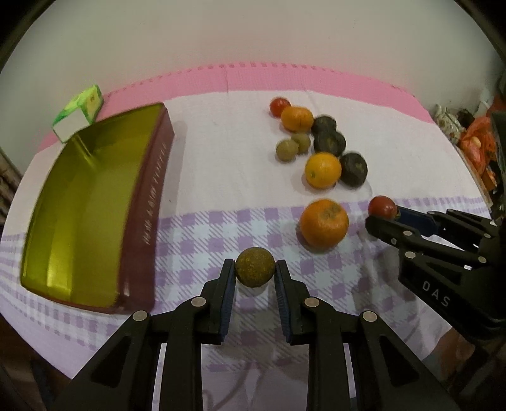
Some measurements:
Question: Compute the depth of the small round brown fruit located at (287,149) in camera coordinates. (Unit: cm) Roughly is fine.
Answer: 20 cm

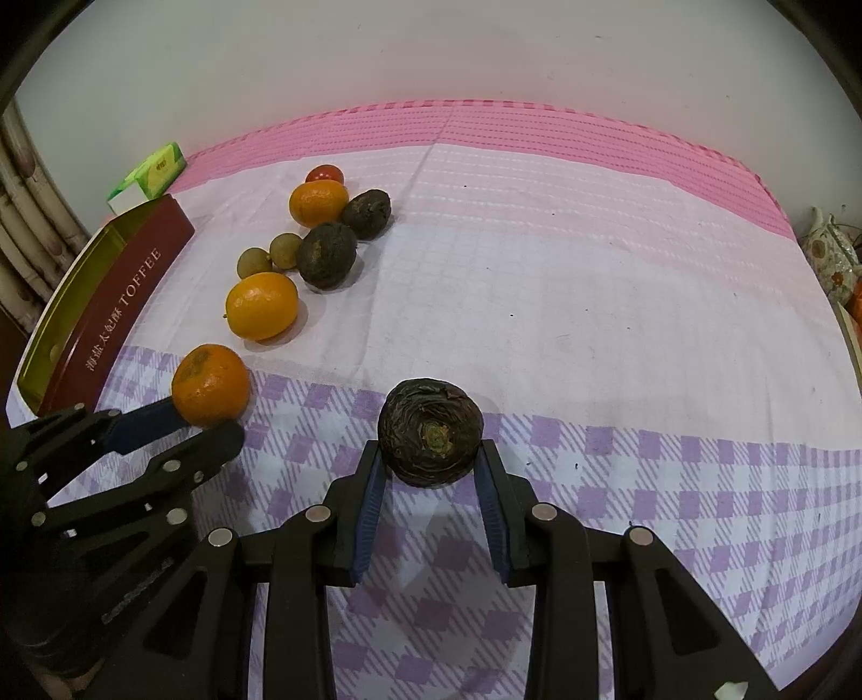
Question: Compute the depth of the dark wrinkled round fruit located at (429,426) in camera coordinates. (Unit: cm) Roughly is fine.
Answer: 11 cm

